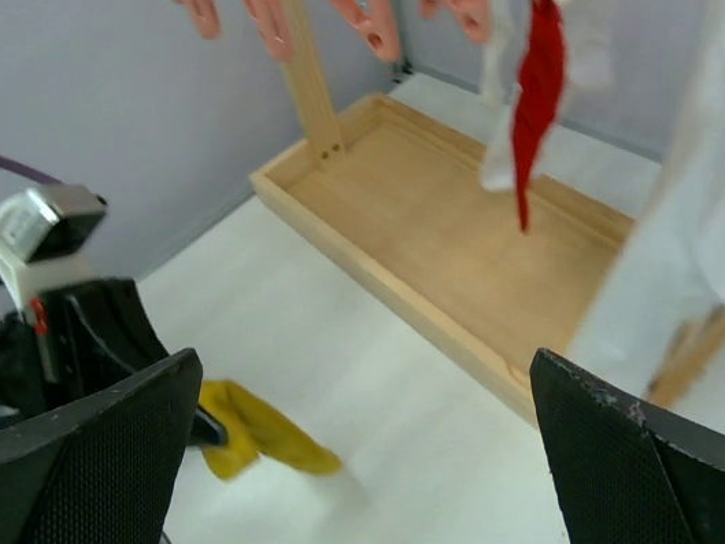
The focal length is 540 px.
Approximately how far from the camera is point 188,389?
140mm

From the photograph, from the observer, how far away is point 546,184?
2.071 feet

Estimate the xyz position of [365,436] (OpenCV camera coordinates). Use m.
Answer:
(0.003, 0.165, 0.535)

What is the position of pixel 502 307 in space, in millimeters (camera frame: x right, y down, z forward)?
(156, 40, 592)

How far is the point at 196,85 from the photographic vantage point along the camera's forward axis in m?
0.738

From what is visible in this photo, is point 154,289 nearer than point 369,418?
No

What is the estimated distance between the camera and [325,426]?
551 millimetres

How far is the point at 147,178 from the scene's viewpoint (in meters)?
0.756

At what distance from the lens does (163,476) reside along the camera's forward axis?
0.405 feet

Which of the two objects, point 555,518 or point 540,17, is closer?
point 540,17

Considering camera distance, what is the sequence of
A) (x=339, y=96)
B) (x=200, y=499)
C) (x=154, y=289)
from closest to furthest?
1. (x=200, y=499)
2. (x=154, y=289)
3. (x=339, y=96)

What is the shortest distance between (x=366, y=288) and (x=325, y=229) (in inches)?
3.49

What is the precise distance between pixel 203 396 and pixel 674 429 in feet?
0.918

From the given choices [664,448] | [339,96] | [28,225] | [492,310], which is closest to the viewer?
[664,448]

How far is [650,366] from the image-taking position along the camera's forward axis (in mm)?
318

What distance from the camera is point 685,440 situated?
8.4cm

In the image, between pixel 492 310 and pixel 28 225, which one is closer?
pixel 28 225

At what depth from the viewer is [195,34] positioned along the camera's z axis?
2.312ft

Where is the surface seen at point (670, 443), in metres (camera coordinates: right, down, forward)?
(0.049, 0.027, 0.083)

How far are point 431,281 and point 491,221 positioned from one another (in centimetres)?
11.7

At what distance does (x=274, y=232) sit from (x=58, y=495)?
0.678m

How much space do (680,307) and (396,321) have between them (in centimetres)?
38.3

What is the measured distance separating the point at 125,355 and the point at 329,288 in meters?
0.366
